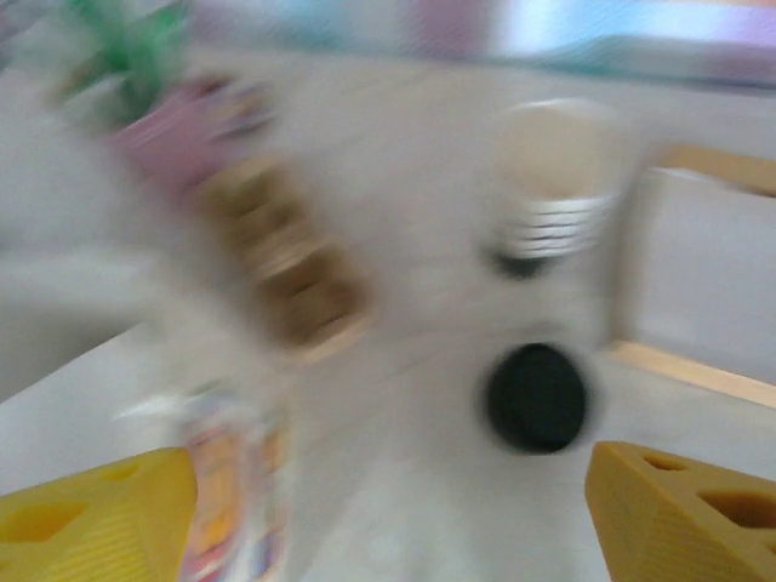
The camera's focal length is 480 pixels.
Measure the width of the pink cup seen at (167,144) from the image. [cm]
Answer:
Roughly 7.3cm
